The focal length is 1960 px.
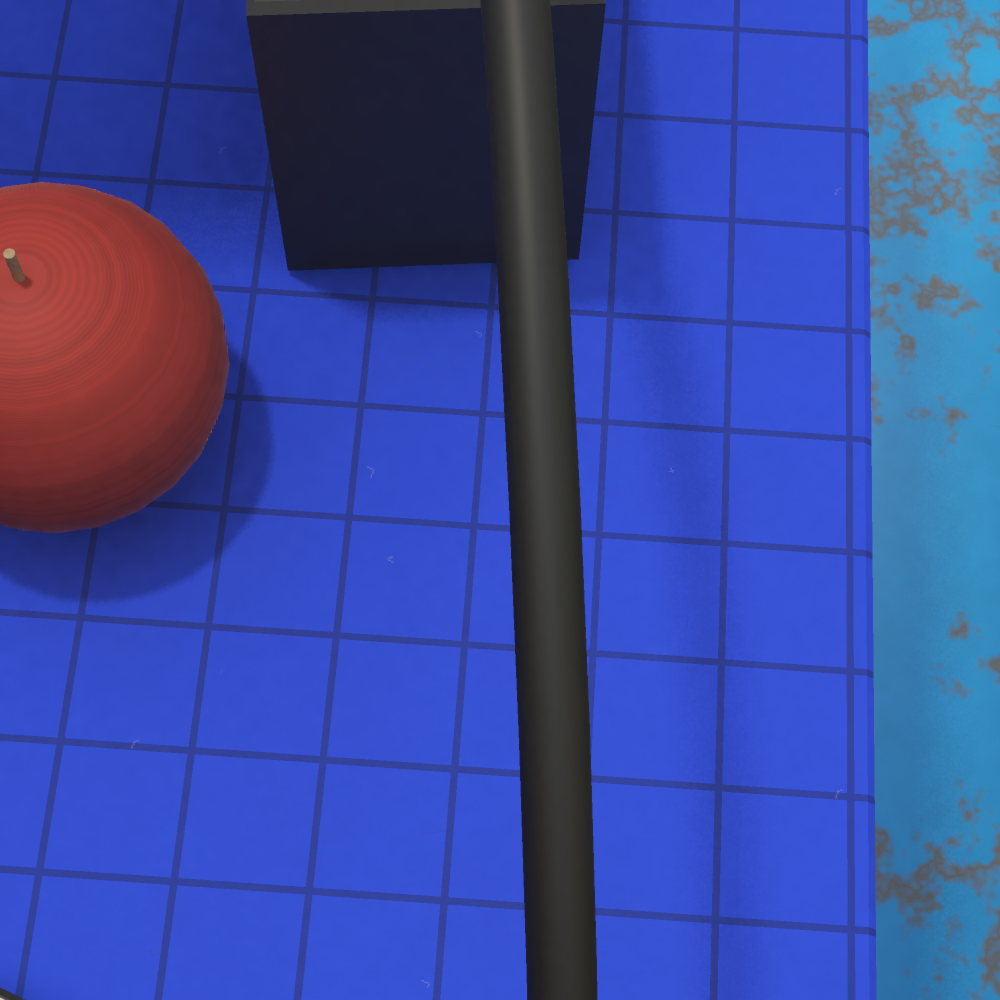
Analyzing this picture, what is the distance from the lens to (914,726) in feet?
3.951

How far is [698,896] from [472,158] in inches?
7.12

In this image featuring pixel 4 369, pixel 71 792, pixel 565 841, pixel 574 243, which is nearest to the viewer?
pixel 565 841

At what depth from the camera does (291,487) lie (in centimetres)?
48.8

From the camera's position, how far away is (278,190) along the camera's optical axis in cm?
47.5

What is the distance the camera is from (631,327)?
1.665ft

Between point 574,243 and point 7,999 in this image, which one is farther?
point 574,243

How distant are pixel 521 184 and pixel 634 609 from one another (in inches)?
9.29

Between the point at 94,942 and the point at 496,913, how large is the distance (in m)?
0.091

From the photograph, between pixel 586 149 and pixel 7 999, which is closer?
pixel 7 999

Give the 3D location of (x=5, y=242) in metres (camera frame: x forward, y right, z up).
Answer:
(0.429, -0.108, 0.056)

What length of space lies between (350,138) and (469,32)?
0.155 ft

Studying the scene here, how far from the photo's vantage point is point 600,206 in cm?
52.2

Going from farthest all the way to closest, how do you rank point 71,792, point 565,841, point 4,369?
1. point 71,792
2. point 4,369
3. point 565,841

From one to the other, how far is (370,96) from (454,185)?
4.2 centimetres

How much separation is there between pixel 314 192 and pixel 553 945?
26.6 centimetres

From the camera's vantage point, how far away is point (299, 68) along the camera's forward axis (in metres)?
0.431

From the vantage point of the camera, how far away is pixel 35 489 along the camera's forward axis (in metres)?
0.432

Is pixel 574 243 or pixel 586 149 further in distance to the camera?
pixel 574 243

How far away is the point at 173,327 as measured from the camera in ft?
1.427

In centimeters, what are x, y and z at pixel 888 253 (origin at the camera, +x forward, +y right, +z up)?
(133.8, 26.5, 16.8)

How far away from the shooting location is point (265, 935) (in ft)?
1.455

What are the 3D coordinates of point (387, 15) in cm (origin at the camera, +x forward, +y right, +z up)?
(41.5, -2.4, 10.3)
